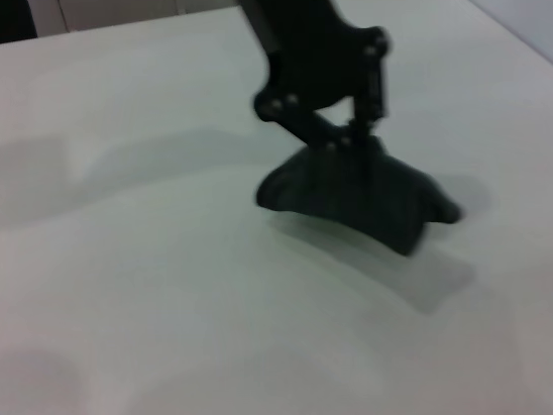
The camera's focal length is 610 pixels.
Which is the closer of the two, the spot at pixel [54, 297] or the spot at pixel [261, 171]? the spot at pixel [54, 297]
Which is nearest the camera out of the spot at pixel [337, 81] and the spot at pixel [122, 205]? the spot at pixel [337, 81]
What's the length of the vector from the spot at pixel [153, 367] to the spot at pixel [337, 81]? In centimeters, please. 19.9 centimetres
